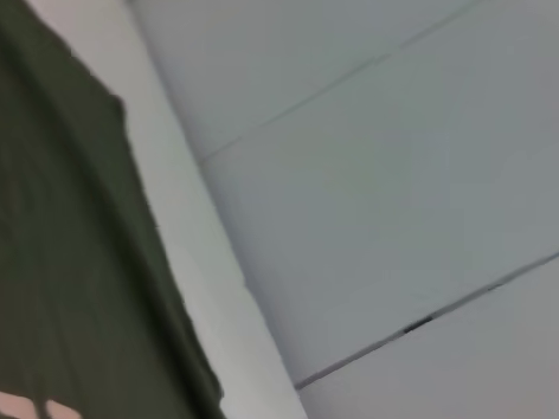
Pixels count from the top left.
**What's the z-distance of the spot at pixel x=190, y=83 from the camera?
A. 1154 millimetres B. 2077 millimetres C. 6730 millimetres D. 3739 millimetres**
A

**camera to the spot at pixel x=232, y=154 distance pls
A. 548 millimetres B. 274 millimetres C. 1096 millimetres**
C

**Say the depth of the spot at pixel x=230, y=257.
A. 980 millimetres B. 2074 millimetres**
A

